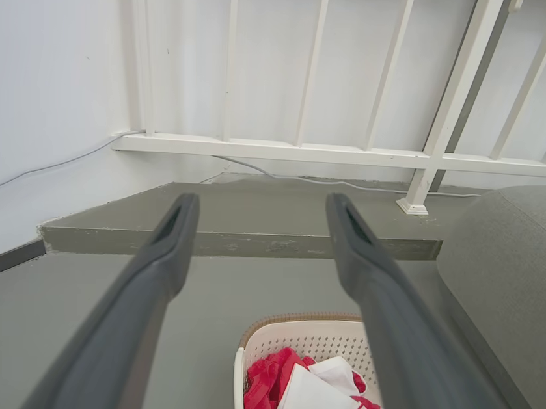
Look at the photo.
**Question:** I'd like the distance from the camera to the spot at <185, 35>. Answer in mm.
**Answer:** 785 millimeters.

**Question:** I'd like the distance from the camera to the spot at <30, 144>. Answer in mm.
**Answer:** 610 millimeters.

**Question:** I'd like the distance from the camera to the spot at <355, 97>. Answer in mm.
**Answer:** 1054 millimeters.

